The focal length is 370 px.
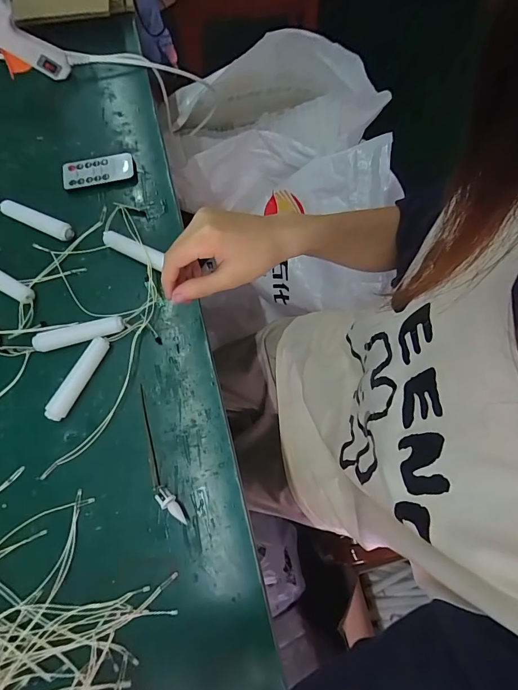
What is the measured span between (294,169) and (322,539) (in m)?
0.686

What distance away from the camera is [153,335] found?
0.392 meters

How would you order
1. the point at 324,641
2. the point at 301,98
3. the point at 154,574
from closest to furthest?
the point at 154,574
the point at 324,641
the point at 301,98

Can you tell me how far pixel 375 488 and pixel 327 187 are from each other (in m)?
0.497

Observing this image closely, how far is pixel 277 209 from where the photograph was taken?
0.720m

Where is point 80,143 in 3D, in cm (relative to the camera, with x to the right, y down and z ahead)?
(-22.6, -25.6, 47.1)

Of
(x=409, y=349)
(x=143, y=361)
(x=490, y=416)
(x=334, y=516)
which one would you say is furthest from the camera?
(x=334, y=516)

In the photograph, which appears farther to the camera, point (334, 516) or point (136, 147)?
point (334, 516)

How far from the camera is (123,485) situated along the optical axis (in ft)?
1.153

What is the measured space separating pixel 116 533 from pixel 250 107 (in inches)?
36.67

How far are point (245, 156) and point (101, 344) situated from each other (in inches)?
19.44

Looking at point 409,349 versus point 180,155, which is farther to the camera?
point 180,155

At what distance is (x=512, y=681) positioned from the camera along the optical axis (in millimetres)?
165

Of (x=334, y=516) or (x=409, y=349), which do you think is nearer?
(x=409, y=349)

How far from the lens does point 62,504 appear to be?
0.348m

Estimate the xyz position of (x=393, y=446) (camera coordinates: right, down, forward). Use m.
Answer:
(0.110, 0.082, 0.303)

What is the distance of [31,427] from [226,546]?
0.224 m

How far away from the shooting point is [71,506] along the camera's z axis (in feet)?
1.133

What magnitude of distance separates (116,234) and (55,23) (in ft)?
1.195

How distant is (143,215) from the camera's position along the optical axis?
0.438 metres

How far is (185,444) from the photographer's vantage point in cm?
36.3

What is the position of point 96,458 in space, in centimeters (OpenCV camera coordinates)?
(-15.6, 10.9, 35.7)

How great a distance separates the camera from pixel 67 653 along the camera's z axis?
31.4 cm
